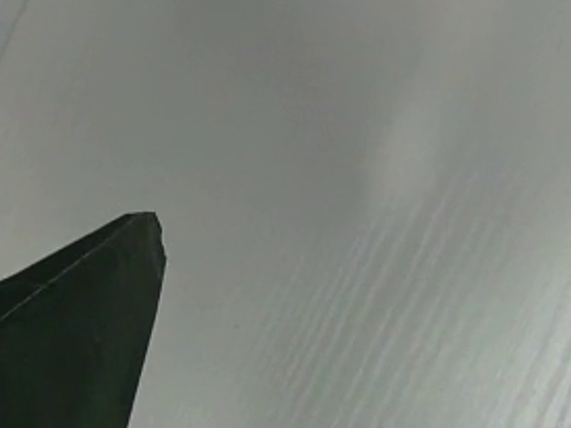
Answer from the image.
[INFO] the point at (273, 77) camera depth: 8.4 inches
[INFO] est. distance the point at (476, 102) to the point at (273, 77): 2.2 inches
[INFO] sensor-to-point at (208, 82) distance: 8.4 inches
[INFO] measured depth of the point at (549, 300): 8.8 inches
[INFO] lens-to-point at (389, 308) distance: 8.8 inches
